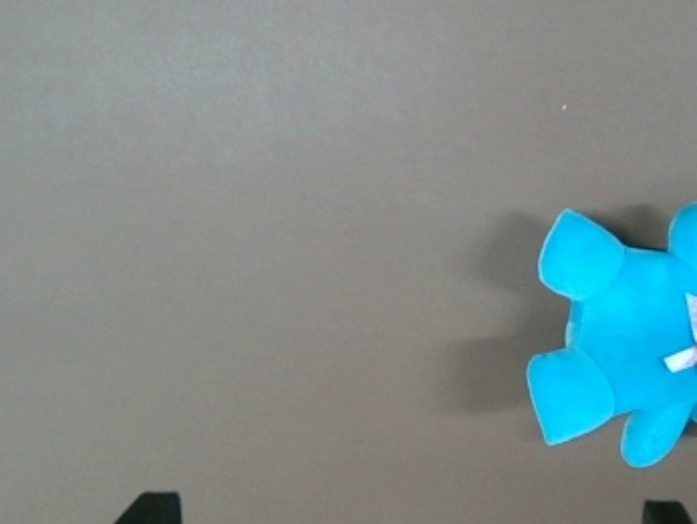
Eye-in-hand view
Seen from the camera, point (432, 176) lies at a depth of 53.3 centimeters.
In camera coordinates, point (665, 152) has a depth of 49.7 centimeters.
In the real scene, point (665, 152) and point (579, 200) are separated by 6.6 centimeters, point to point.
